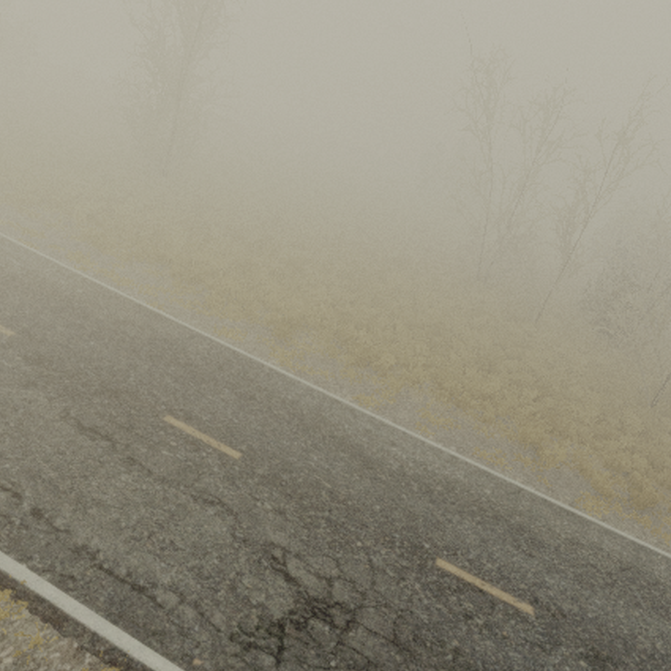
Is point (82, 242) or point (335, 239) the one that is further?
point (335, 239)

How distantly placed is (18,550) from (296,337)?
371 inches

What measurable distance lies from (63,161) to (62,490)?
71.0 feet

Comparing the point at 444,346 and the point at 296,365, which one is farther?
the point at 444,346

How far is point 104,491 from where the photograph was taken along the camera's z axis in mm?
8616

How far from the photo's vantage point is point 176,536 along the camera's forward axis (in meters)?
8.29

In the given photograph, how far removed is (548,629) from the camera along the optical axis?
8.69 m

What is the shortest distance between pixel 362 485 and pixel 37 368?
7.03 m

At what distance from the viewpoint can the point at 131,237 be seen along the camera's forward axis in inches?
731

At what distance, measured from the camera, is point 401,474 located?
1112 centimetres

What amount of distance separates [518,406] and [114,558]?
12.4 metres

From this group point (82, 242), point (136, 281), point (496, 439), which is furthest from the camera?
point (82, 242)

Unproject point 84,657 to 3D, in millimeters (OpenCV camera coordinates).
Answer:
(-3056, 3904, 6705)

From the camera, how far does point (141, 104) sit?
26.1 meters

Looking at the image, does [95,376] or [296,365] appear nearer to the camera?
[95,376]

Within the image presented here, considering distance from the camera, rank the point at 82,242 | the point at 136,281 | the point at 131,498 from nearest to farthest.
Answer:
the point at 131,498
the point at 136,281
the point at 82,242

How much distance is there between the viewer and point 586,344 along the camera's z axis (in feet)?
73.7

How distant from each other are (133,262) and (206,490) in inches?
412

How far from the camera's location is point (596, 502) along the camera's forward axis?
12.5m

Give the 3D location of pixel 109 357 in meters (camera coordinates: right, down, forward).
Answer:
(-5.06, 0.44, 11.71)

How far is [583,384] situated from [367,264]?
36.1ft

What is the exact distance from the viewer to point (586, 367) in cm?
2122
